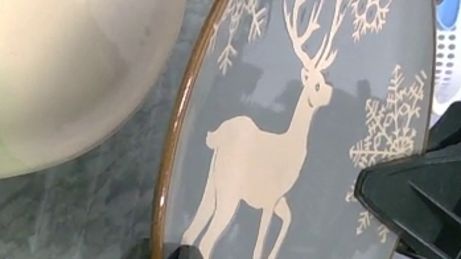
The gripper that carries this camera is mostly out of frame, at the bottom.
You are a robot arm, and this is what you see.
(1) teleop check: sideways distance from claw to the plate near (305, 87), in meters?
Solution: right by 0.049
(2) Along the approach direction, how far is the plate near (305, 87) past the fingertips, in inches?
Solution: 3.0
